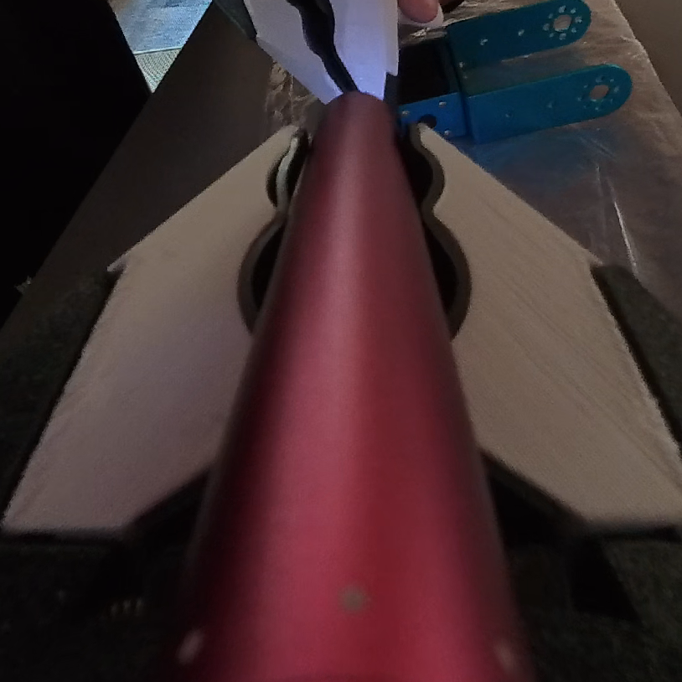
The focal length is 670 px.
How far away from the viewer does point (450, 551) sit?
0.172 ft

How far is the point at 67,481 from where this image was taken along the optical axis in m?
0.072

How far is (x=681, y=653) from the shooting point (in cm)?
5.6

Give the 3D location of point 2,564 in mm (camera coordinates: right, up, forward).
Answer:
(-30, -18, 67)

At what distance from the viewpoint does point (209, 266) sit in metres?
0.095

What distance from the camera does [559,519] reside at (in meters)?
0.068

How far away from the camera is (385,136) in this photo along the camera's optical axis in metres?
0.119

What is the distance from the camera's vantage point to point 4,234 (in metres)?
0.317

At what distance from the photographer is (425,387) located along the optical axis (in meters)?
0.064

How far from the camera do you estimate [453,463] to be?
0.058 metres
